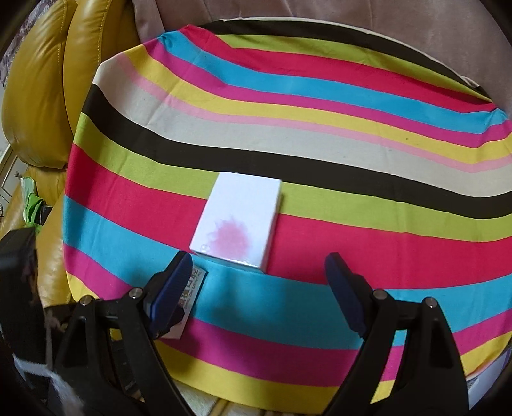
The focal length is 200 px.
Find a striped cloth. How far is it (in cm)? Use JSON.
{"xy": [390, 156], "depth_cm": 24.4}
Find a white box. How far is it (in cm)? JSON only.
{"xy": [235, 227], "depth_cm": 16.9}
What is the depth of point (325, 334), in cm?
14.2
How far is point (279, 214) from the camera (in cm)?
21.1
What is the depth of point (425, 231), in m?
0.179
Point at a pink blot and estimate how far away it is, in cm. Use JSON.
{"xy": [228, 242], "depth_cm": 16.3}
